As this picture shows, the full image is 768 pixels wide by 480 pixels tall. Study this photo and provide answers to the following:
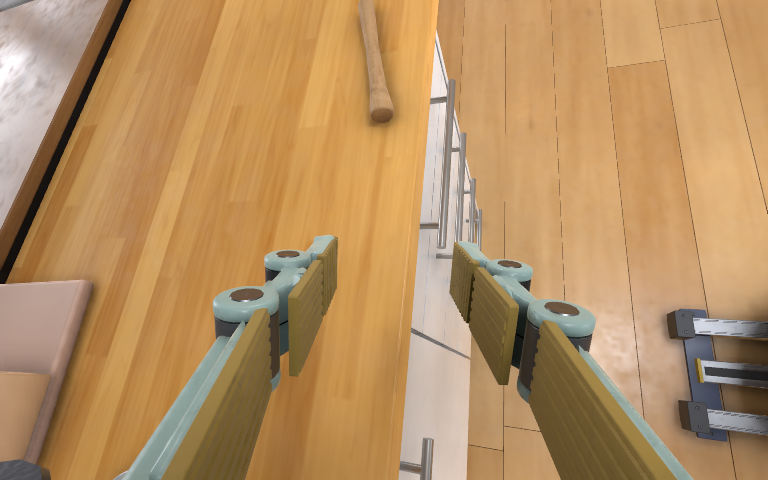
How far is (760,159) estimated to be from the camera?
1111mm

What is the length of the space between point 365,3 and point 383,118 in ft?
0.61

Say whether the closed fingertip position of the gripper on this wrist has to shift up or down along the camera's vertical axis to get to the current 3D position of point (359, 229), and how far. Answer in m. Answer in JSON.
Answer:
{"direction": "up", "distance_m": 0.032}

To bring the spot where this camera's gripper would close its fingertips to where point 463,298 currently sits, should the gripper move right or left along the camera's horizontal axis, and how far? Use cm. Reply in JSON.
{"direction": "right", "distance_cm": 3.4}

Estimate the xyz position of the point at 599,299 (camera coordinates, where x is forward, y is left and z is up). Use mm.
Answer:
(1121, -649, -179)

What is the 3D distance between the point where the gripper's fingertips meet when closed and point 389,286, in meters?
0.18

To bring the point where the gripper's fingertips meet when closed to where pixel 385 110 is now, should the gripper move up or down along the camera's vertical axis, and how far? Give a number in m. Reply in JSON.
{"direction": "up", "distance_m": 0.170}

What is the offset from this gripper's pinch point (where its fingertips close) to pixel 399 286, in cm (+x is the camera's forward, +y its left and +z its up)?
(17.3, -0.9, -2.6)

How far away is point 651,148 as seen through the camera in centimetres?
122.2

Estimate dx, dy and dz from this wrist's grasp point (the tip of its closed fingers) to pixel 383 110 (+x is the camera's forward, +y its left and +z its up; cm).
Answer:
(22.9, 0.7, 16.9)

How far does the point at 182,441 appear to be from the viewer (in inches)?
2.54

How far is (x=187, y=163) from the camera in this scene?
0.54 metres

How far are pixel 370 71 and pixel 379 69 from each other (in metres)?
0.01

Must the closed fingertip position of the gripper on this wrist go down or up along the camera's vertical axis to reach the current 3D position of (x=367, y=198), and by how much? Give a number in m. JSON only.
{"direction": "up", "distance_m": 0.067}

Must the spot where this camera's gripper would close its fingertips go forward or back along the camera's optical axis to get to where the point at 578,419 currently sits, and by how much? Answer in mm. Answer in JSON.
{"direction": "back", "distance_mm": 108}

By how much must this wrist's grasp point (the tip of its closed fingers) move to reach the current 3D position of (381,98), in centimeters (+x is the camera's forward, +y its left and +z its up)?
(22.9, 0.9, 18.3)

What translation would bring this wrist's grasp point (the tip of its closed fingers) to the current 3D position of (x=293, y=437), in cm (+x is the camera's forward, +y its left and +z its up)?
(15.5, 9.2, -16.7)

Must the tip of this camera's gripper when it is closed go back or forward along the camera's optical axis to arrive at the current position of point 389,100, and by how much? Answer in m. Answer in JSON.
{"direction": "forward", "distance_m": 0.233}

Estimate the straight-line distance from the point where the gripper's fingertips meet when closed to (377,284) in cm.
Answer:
18.3

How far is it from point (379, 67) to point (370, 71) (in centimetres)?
1.2
